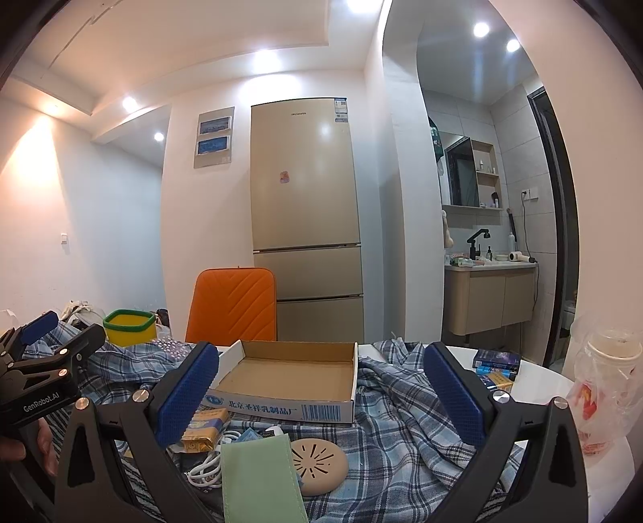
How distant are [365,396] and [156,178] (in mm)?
3896

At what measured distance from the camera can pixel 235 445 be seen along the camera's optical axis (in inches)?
7.02

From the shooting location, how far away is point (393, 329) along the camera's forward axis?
4.881 ft

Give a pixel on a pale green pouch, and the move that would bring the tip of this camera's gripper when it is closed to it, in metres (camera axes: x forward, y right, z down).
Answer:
(261,479), offset (0.016, -0.050, 0.134)

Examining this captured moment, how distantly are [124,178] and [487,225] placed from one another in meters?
3.995

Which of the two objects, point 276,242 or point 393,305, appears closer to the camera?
point 276,242

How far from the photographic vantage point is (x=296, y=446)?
0.719ft

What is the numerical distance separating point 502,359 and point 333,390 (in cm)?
31.4

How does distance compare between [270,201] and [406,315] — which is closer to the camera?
[270,201]

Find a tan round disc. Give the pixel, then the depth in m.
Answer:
(322,463), 0.193 m

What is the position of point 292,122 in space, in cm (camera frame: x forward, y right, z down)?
(108.9, -14.7, -75.7)

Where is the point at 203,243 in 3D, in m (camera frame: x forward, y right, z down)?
(1.636, -0.847, -0.197)

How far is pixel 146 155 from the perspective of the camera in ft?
7.988

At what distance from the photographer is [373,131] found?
154.1cm

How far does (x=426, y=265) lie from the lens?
123.3cm

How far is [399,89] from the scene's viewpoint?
44.65 inches

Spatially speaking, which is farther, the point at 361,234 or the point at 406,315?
the point at 361,234

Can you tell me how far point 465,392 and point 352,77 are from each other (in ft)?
7.136

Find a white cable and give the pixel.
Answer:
[209, 467]

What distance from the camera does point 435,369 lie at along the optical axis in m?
0.093

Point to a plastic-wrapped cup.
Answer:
[607, 386]
